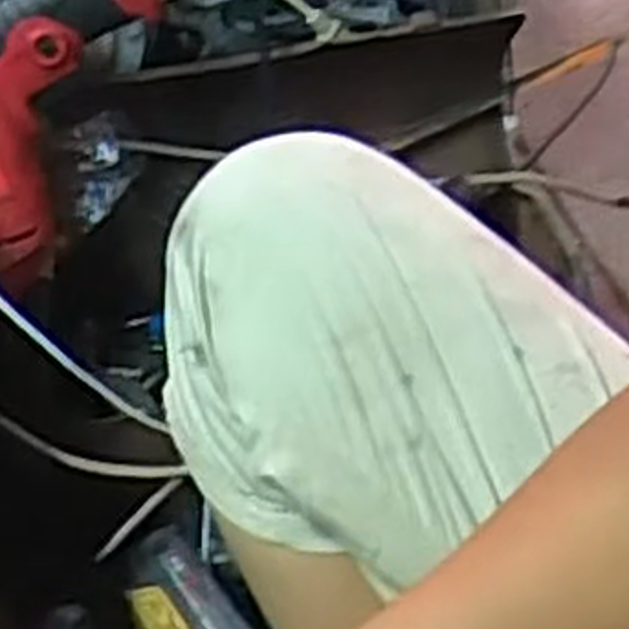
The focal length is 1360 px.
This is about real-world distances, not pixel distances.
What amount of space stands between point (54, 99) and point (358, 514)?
1.424 feet

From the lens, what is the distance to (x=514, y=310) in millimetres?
551

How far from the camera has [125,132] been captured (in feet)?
3.01

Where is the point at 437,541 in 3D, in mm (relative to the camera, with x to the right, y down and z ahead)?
(45, 84, 522)

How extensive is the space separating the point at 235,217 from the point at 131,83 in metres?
0.37

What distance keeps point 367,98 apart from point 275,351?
459 mm

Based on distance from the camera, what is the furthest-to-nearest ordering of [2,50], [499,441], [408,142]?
[408,142] → [2,50] → [499,441]

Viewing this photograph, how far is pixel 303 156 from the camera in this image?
1.849 feet

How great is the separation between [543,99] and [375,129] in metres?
0.14

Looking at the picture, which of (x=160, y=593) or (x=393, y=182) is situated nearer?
(x=393, y=182)

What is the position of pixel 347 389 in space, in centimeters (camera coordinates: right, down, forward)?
(1.2, 2.8, 52.9)

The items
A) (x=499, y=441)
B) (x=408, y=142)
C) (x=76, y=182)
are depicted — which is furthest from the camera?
(x=408, y=142)

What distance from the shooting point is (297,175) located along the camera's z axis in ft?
1.82

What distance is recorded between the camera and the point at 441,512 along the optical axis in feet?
1.71

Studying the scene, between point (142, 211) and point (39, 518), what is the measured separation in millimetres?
235

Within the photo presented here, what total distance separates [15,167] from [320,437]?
1.265 ft

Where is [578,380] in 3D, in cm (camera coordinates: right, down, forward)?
(10.1, 2.5, 54.2)

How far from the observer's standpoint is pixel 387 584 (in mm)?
542

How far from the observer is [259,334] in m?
0.54

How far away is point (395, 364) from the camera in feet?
1.74

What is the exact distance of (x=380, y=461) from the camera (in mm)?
525

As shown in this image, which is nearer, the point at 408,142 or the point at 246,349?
the point at 246,349

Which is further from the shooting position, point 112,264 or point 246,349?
point 112,264
